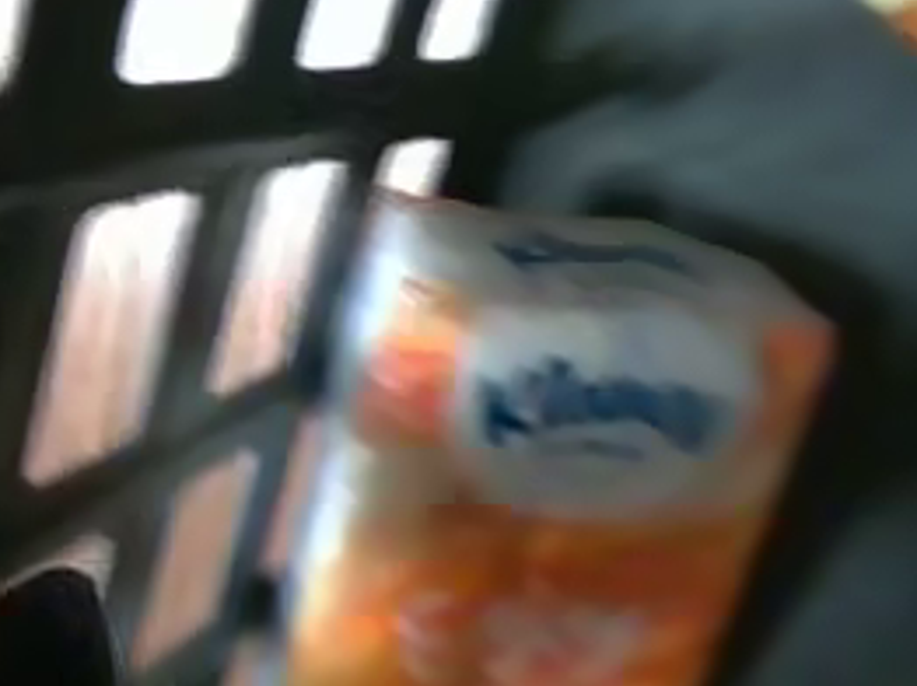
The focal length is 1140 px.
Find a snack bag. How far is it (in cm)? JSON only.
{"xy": [579, 358], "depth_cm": 11.8}
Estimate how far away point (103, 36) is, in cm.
7.8
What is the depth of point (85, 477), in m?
0.097
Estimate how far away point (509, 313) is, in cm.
11.6
